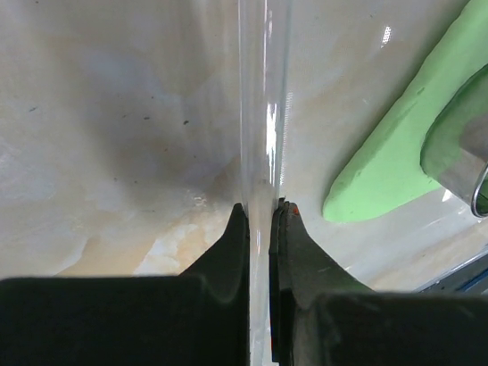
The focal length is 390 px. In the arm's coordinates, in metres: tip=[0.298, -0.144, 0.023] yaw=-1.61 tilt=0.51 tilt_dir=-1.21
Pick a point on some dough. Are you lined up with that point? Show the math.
Dough: pixel (455, 47)
Going straight down, the gripper lands at: (259, 199)
Error right in the picture ≈ 0.080 m
Error up in the picture ≈ 0.051 m
Picture right, in the arm's axes = (cos(yaw), sin(yaw)) = (cos(-1.61), sin(-1.61)) = (-0.039, -0.999)
Picture up, in the arm's axes = (-sin(yaw), cos(yaw)) = (0.999, -0.039)
Move = error right × picture right + error up × picture up = 0.080 × (-0.039, -0.999) + 0.051 × (0.999, -0.039) = (0.048, -0.082) m
New position = tip + move = (0.298, -0.144) + (0.048, -0.082) = (0.346, -0.226) m
Length of the move = √(0.048² + (-0.082)²) = 0.095 m
Lined up (within 0.02 m)? 0.095 ≥ 0.02, so no
